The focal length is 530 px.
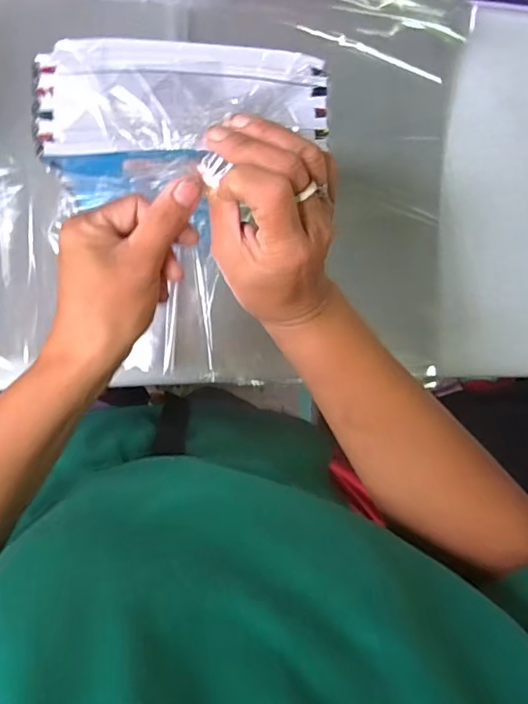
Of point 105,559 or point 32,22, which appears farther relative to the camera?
point 32,22

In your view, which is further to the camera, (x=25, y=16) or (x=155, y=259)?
(x=25, y=16)

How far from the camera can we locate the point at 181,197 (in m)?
0.271

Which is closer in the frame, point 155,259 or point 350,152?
point 155,259

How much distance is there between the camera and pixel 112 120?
24.8 cm

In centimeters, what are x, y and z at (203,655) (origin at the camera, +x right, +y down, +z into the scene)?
(-2.6, 11.0, 22.4)

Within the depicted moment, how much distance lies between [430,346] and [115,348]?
0.336 meters

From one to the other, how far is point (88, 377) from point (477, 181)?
0.423 m

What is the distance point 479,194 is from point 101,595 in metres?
0.469

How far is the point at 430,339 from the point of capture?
1.714 feet

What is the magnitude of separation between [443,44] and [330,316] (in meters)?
0.343

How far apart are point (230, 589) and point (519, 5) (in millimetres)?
584

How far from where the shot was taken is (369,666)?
0.230 m

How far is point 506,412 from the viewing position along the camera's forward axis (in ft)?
2.606

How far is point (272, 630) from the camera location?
240mm

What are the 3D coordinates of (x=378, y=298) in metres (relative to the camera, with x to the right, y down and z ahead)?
(0.105, -0.058, 0.528)

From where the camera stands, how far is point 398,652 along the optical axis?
235 millimetres

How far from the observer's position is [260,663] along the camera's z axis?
227mm

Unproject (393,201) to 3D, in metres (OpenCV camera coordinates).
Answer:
(0.122, -0.150, 0.519)

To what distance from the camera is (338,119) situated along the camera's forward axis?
1.690 ft

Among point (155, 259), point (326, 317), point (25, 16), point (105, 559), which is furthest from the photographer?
point (25, 16)

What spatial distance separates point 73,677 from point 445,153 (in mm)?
491

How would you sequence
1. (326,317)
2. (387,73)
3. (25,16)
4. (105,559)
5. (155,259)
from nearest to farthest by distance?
1. (105,559)
2. (155,259)
3. (326,317)
4. (25,16)
5. (387,73)
